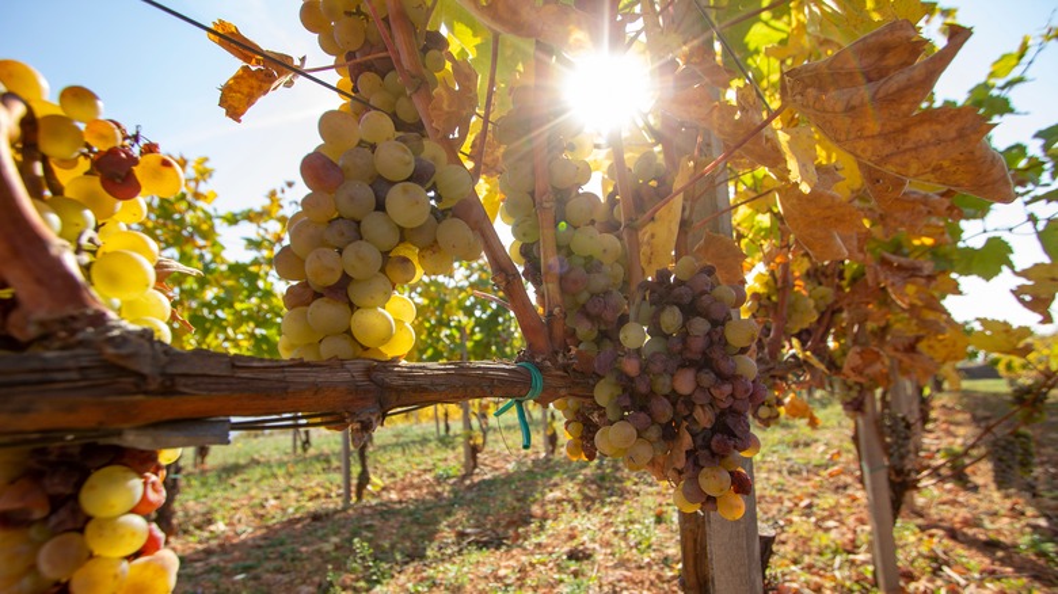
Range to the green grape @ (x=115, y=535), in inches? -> 7.7 inches
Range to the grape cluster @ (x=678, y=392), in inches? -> 13.4 inches
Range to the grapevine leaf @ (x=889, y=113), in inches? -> 10.8 inches
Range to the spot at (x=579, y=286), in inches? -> 13.3 inches
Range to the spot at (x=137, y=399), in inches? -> 7.1 inches
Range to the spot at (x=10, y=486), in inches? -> 7.4 inches
